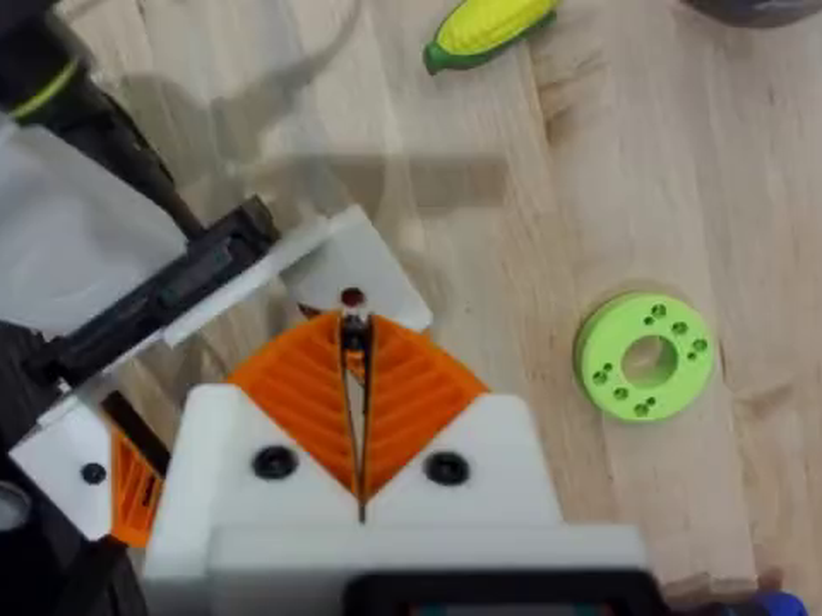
lens-to-lime-green disc distance:
42.1 cm
the lime-green disc physical width:
8.8 cm
